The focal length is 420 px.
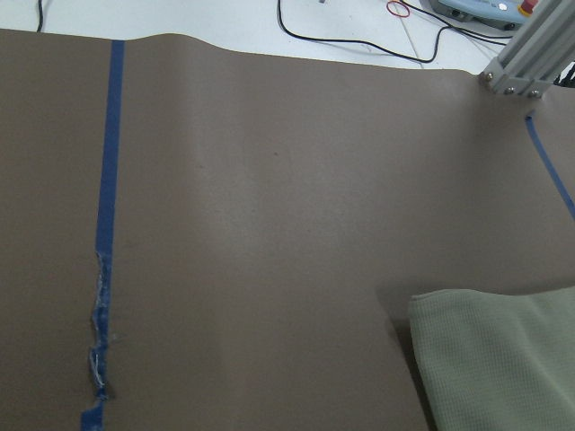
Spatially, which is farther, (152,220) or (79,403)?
(152,220)

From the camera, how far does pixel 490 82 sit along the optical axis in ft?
1.436

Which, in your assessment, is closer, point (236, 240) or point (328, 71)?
point (236, 240)

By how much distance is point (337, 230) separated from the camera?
12.07 inches

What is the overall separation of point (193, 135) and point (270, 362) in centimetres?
17.6

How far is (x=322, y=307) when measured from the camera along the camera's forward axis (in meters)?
0.273

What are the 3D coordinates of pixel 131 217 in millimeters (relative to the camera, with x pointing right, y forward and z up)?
(-102, 272, 0)

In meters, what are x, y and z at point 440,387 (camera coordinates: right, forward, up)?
(0.095, 0.261, -0.106)

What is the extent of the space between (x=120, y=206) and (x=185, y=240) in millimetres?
48

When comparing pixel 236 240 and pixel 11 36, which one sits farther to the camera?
pixel 11 36

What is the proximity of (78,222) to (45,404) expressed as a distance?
10.6 cm

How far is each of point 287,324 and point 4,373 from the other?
0.153 metres

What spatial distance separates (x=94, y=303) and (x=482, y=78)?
1.400 ft

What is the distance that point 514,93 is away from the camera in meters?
0.439

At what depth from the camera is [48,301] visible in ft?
0.768

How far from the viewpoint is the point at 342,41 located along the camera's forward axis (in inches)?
24.00

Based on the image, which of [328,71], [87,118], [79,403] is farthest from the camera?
[328,71]

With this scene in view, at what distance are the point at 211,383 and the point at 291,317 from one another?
6.2cm

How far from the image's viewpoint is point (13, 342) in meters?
0.220

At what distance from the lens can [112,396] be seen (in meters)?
0.219

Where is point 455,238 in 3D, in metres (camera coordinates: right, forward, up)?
(0.132, 0.331, -0.016)

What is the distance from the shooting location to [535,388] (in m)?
0.279

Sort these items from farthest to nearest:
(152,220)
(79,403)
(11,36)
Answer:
(11,36) > (152,220) > (79,403)
